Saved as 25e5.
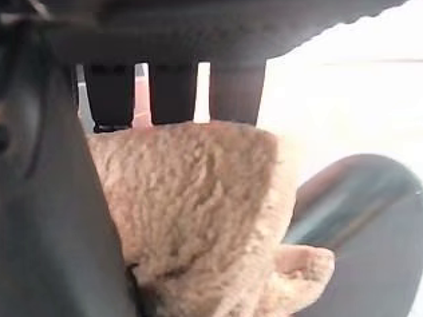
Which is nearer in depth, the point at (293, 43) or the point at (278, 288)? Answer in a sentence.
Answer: The point at (293, 43) is the nearer one.
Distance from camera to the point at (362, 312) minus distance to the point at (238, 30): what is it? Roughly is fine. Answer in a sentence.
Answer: Depth difference is 70 mm.
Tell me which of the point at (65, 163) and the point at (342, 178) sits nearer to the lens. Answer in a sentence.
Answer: It looks like the point at (65, 163) is nearer.
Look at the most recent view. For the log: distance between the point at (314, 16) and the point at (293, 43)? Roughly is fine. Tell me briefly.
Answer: About 10 mm.
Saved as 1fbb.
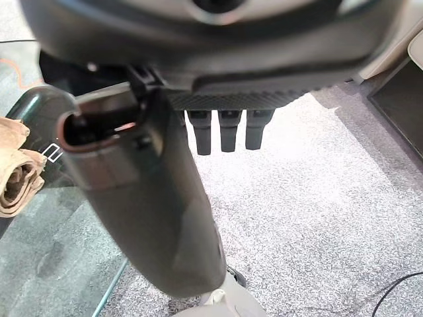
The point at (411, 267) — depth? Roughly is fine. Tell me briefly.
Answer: Maybe 515 mm.
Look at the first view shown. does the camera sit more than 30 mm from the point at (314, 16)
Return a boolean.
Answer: True
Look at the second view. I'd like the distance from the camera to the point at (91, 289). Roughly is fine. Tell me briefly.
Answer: 504 mm.
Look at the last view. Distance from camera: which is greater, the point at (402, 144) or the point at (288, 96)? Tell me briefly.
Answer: Farther: the point at (402, 144)
